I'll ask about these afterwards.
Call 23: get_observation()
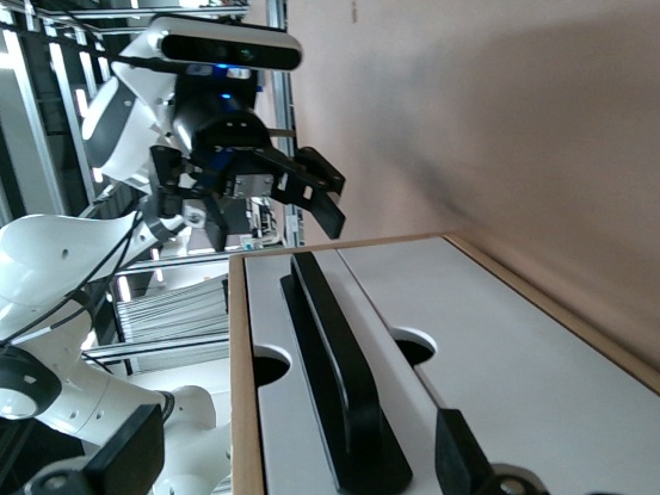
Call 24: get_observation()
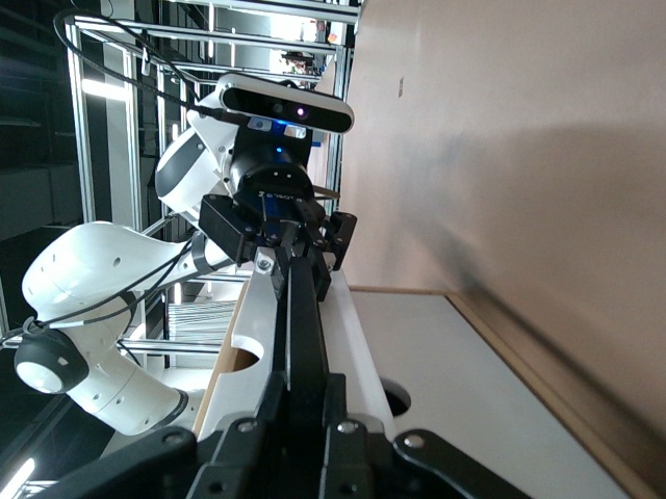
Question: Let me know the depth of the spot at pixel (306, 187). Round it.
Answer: 33 cm.

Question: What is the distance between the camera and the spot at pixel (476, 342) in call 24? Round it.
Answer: 29 cm.

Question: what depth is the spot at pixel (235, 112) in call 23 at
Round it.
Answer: 37 cm.

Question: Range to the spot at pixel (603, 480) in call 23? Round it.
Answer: 16 cm.

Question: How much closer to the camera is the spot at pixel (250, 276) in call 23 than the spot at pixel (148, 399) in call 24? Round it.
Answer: 34 cm.

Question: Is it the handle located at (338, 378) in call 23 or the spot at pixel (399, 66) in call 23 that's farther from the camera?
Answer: The spot at pixel (399, 66) in call 23.

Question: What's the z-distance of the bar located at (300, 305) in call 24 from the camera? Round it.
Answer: 19 cm.

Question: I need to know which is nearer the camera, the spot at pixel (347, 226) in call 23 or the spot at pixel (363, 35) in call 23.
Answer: The spot at pixel (363, 35) in call 23.

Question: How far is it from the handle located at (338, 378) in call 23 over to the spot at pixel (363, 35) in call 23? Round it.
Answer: 56 cm.

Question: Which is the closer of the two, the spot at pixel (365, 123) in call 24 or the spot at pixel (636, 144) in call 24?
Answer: The spot at pixel (636, 144) in call 24.

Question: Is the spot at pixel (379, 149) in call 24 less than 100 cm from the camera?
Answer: Yes.

